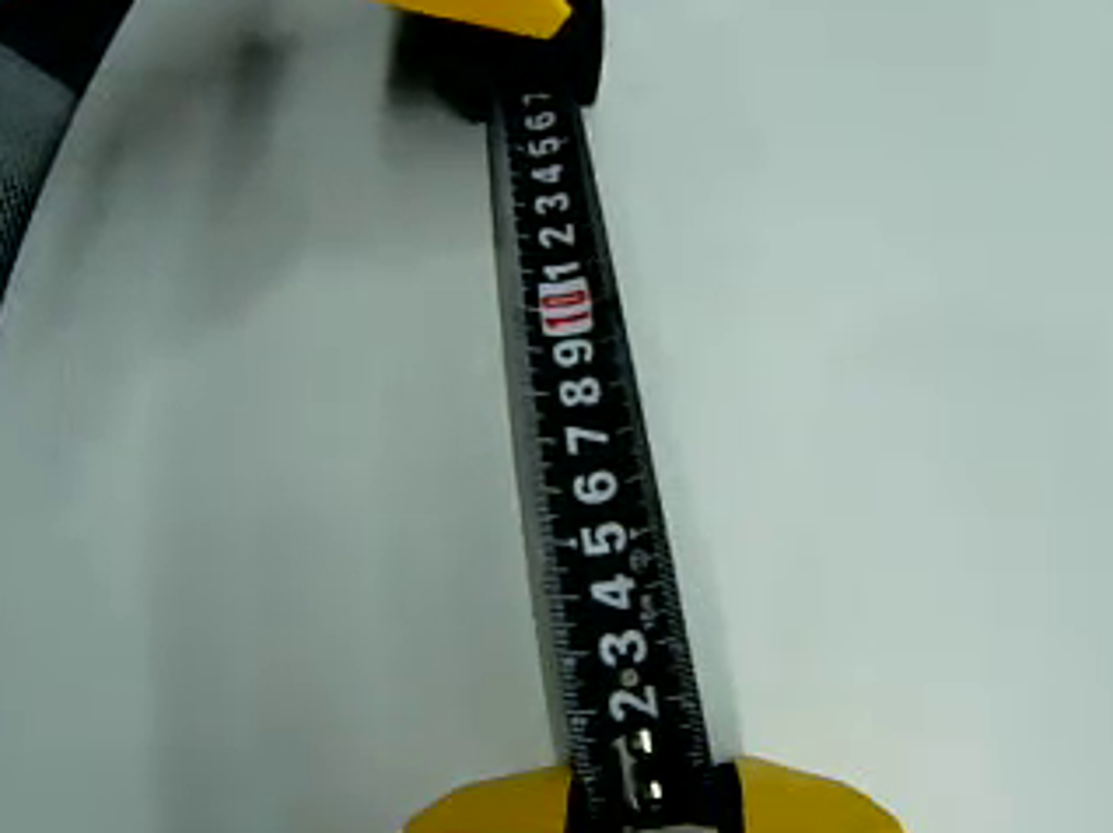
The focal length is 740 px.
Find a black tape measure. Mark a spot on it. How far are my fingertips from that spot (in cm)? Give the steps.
Where the fingertips would meet: at (676, 739), depth ≈ 12.5 cm
Black tape measure: at (621, 663), depth ≈ 11.4 cm
Forward = object depth − fingertip depth = 11.4 − 12.5 = -1.1 cm
Right of the fingertips ≈ -0.9 cm
Down from the fingertips ≈ -2.0 cm
Distance = √(forward² + right² + down²) = √((-1.1)² + (-0.9)² + (-2.0)²) = 2.5 cm
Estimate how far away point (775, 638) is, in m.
0.14
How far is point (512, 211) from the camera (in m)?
0.16
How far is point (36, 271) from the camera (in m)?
0.18
